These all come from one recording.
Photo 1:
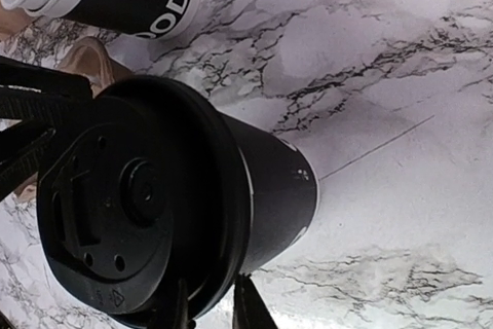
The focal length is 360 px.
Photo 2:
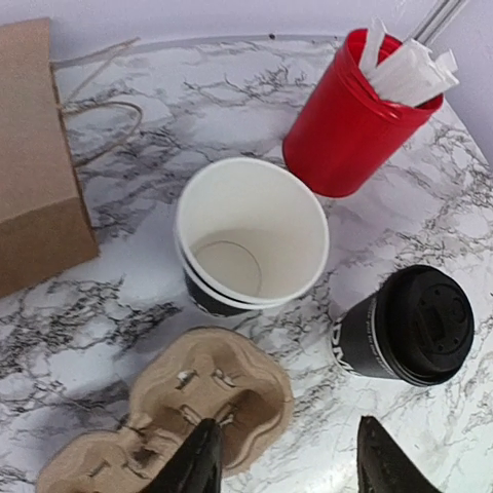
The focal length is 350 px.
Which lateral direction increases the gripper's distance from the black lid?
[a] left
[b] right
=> [a]
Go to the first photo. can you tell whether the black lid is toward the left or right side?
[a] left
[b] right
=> [a]
